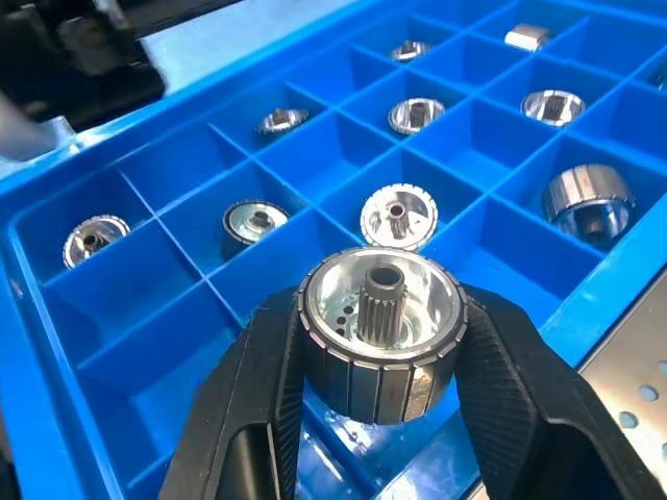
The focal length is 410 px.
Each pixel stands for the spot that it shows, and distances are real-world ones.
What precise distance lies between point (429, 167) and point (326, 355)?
0.14 m

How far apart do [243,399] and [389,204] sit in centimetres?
14.7

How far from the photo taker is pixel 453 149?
0.760 feet

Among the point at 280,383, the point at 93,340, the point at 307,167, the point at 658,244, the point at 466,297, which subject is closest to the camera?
the point at 280,383

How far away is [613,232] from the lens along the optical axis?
0.17 metres

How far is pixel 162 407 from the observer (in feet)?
0.55

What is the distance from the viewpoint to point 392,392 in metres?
0.08

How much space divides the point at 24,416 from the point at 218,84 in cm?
17.8

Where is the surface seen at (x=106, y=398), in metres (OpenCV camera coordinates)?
(-0.081, 0.054, 0.148)

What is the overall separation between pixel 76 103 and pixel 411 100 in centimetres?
17.7

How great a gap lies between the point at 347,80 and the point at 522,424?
0.26m

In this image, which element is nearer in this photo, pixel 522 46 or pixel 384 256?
pixel 384 256

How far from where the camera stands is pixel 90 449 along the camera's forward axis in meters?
0.12

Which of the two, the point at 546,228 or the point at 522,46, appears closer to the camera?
the point at 546,228

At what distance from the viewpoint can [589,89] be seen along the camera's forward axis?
0.22 metres

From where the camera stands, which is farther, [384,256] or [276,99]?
[276,99]

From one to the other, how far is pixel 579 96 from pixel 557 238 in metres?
0.12

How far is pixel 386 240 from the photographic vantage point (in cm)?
18.5

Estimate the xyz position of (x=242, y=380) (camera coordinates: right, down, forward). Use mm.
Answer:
(-14, 20, 64)

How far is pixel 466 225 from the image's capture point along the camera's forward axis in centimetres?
17.8

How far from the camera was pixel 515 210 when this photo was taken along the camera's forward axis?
17.1 cm

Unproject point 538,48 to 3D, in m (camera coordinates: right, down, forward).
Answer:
(0.127, -0.123, 0.246)

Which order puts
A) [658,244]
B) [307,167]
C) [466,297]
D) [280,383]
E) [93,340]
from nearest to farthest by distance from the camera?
1. [280,383]
2. [466,297]
3. [658,244]
4. [93,340]
5. [307,167]
